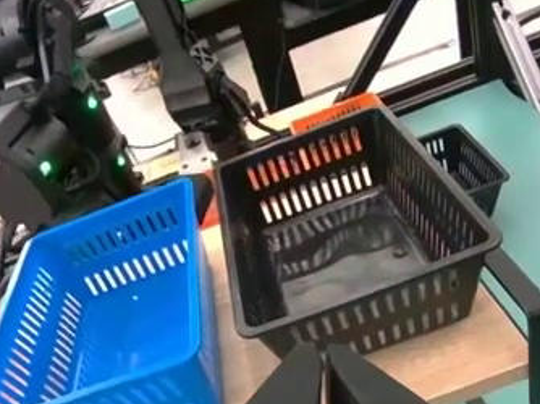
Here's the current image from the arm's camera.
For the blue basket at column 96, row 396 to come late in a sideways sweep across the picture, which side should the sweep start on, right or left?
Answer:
right
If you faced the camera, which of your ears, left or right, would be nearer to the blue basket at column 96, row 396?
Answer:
right
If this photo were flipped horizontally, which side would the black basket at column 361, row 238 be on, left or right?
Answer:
left
